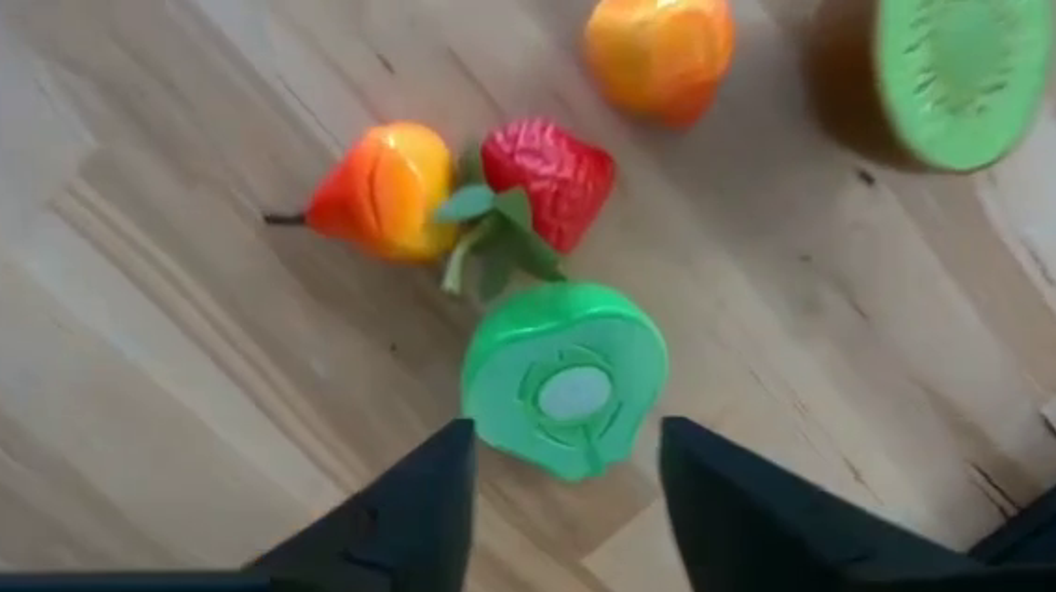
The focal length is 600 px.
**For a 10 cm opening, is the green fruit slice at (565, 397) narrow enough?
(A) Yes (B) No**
A

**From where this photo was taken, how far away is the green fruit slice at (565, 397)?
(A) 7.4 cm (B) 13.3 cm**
B

